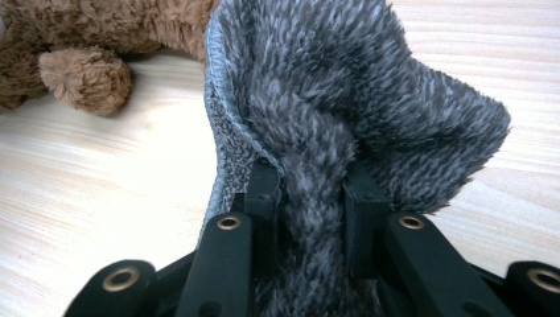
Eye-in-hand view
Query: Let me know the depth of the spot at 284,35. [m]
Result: 0.079 metres
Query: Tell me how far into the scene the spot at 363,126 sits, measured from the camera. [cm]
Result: 9.0 centimetres
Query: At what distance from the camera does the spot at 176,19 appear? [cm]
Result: 22.9 centimetres
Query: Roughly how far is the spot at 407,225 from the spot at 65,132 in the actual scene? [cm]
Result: 29.9 centimetres
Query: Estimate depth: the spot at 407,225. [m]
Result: 0.071 metres
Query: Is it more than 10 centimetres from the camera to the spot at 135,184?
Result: yes
